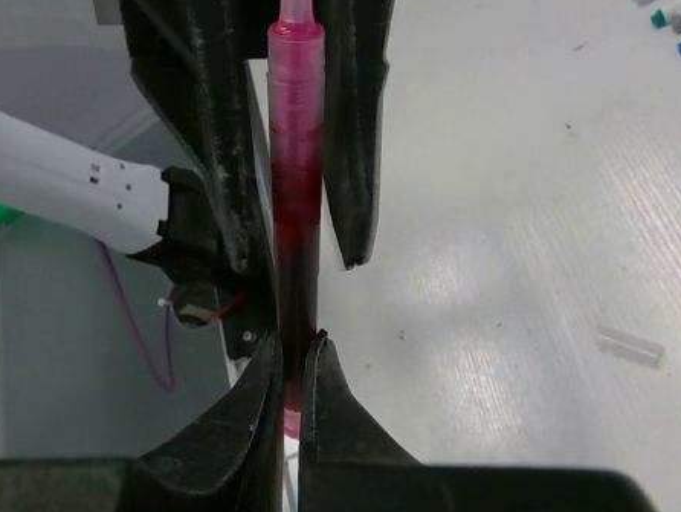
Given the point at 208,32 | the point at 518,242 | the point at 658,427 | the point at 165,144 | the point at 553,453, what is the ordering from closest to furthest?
1. the point at 208,32
2. the point at 658,427
3. the point at 553,453
4. the point at 518,242
5. the point at 165,144

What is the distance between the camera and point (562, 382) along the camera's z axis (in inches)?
17.25

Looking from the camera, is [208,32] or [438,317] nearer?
[208,32]

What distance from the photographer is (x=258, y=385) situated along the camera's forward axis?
0.107 metres

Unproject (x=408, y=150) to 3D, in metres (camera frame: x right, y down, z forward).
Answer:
(0.063, -0.098, 0.566)

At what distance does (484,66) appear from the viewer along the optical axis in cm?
55.1

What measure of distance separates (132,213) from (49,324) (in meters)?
0.404

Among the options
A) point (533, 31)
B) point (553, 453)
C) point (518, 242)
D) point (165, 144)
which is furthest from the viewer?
point (165, 144)

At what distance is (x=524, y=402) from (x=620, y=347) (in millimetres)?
78

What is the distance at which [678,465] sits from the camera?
388 millimetres

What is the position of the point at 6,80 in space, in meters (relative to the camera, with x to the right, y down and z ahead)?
(-0.395, -0.208, 0.698)

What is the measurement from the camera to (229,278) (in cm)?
57.8

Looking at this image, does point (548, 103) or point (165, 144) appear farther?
point (165, 144)

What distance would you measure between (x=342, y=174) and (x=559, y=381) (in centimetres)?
38.0

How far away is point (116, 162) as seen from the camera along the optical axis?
1.515 feet

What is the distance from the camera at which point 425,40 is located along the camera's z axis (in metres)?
0.594

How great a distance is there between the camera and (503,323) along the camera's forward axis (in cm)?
47.4

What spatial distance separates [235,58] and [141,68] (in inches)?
2.41

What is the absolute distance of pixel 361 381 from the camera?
1.716 ft

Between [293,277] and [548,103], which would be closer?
[293,277]

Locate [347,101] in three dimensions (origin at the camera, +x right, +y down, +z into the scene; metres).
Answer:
(0.001, -0.028, 0.110)

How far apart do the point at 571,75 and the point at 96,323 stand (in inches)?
23.08

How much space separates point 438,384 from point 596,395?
0.118 metres
